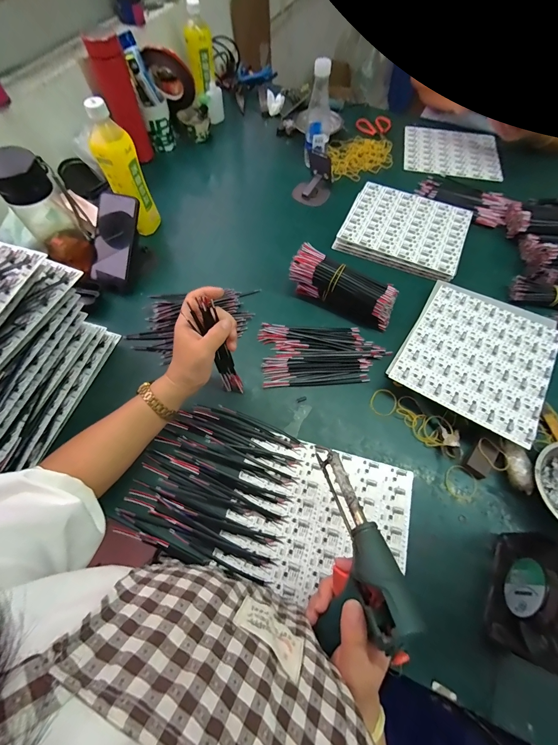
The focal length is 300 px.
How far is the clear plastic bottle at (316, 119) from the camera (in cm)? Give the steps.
Edge pixels: (318, 58), (309, 167)
Real size ≈ 24.7 cm
Apparent size = √((318 - 309)² + (167 - 58)²) = 109 px
Depth = focal length × real size / apparent size = 300 × 24.7 / 109 = 68.0 cm
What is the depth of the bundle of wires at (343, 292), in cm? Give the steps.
Edge pixels: (290, 262), (391, 315)
Real size ≈ 20.1 cm
Apparent size = √((391 - 290)² + (315 - 262)²) = 114 px
Depth = focal length × real size / apparent size = 300 × 20.1 / 114 = 52.9 cm
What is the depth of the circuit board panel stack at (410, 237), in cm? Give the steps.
Edge pixels: (347, 214), (463, 250)
Real size ≈ 26.1 cm
Apparent size = √((463 - 347)² + (250 - 214)²) = 121 px
Depth = focal length × real size / apparent size = 300 × 26.1 / 121 = 64.7 cm
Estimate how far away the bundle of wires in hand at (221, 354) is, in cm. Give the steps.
Edge pixels: (198, 298), (232, 392)
Real size ≈ 14.1 cm
Apparent size = √((232 - 198)² + (392 - 298)²) = 100 px
Depth = focal length × real size / apparent size = 300 × 14.1 / 100 = 42.3 cm
